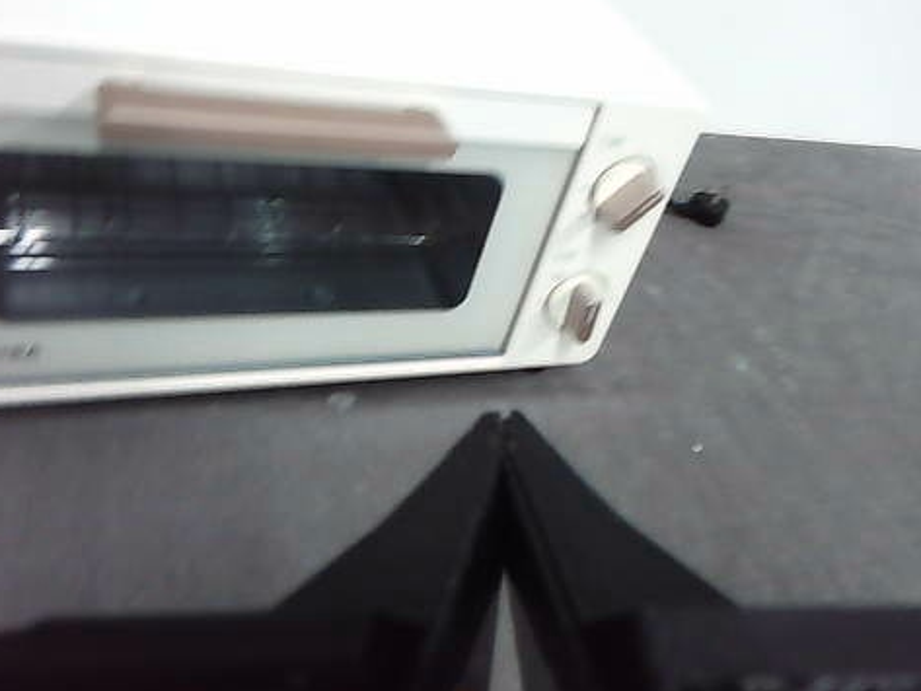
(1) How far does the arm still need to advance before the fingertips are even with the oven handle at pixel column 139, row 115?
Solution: 20.5 cm
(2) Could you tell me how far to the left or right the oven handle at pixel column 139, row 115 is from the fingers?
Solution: 12.8 cm to the left
